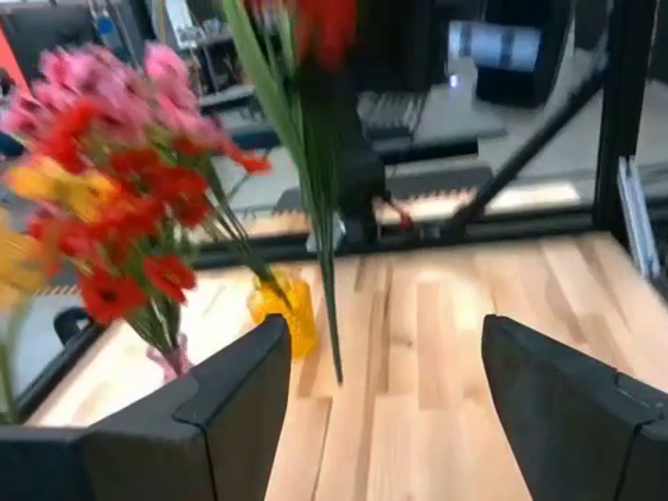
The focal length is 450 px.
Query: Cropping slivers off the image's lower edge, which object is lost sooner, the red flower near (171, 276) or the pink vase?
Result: the pink vase
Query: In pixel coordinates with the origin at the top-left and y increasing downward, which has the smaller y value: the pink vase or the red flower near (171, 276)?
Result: the red flower
